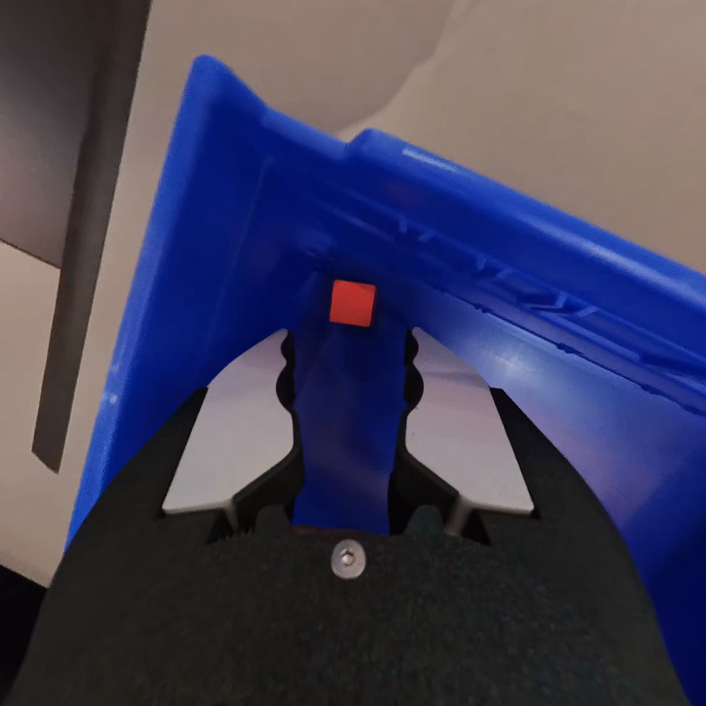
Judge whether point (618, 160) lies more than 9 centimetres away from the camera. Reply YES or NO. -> YES
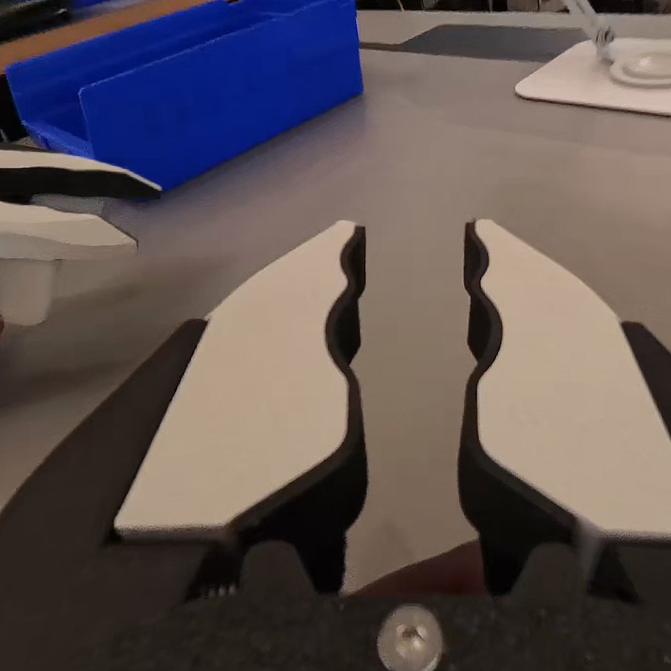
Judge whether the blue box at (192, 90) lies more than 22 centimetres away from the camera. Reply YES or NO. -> YES
